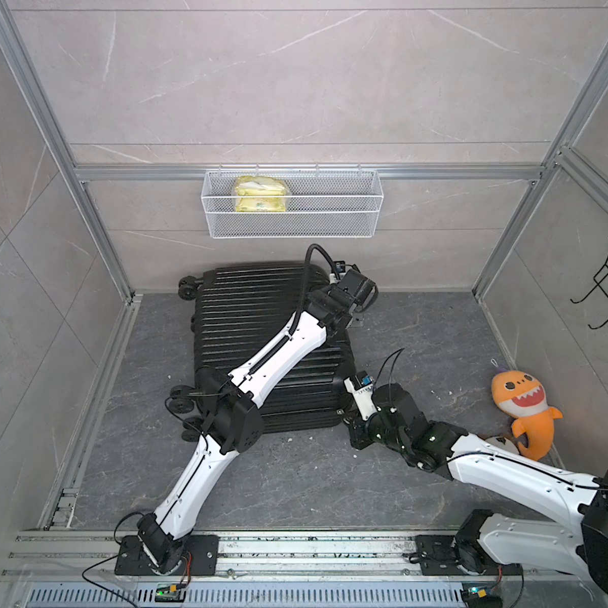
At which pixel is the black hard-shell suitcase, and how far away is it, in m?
(314, 394), 0.784 m
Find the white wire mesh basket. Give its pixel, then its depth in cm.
(317, 202), 91.4 cm
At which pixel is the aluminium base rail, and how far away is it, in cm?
(284, 568), 74.4 cm
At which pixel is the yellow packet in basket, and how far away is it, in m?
(253, 194), 0.890 m
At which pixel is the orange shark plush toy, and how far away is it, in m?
(520, 395), 0.901 m
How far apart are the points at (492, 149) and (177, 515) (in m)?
1.066
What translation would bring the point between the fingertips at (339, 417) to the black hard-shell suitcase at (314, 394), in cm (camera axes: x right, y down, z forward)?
-6.2, -6.3, -5.6
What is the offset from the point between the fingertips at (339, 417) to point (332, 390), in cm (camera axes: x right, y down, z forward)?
-2.4, -7.1, -5.4
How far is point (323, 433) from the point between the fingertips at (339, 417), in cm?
10.8
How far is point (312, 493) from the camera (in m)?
0.836
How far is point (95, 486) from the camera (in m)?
0.851
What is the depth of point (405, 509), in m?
0.812
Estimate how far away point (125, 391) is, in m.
1.003
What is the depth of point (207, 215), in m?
0.903
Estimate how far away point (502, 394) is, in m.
0.925
